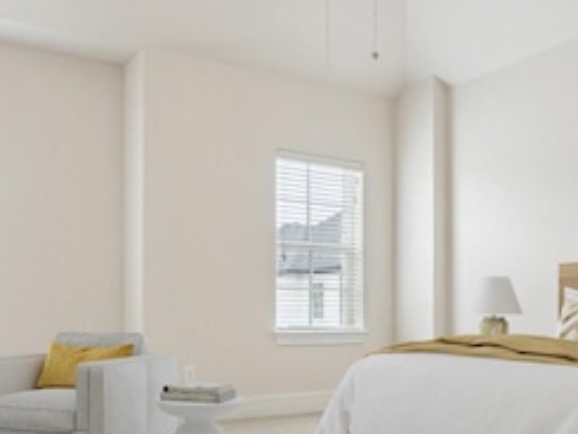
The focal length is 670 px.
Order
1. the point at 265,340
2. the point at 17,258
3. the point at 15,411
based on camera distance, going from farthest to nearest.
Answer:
1. the point at 265,340
2. the point at 17,258
3. the point at 15,411

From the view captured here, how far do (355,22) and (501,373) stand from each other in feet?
12.5

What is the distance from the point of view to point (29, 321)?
470cm

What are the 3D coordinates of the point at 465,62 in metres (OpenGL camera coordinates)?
(1.43, 1.23, -6.10)

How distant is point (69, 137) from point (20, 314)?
140 centimetres

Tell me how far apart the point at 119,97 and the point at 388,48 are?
2393 mm

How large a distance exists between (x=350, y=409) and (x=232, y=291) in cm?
211

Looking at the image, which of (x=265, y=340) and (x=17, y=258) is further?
(x=265, y=340)

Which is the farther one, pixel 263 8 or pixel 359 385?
pixel 263 8

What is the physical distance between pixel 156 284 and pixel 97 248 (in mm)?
560

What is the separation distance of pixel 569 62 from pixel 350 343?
277cm

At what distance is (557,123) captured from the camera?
555 centimetres

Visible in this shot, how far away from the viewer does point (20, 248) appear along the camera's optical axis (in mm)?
4737

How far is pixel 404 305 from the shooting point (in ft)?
20.7

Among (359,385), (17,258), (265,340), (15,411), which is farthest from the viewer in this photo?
(265,340)

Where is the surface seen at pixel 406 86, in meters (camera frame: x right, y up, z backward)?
(1.04, 1.14, -6.63)

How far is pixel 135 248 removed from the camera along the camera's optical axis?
5.05 m

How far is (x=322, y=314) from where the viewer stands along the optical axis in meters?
6.05

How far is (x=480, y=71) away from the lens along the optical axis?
6.10 metres

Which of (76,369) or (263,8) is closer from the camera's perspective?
(76,369)

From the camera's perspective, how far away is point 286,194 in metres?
5.97

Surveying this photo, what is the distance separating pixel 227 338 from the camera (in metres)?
5.33

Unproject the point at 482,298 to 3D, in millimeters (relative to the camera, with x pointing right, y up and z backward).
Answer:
(1445, -654, -5279)
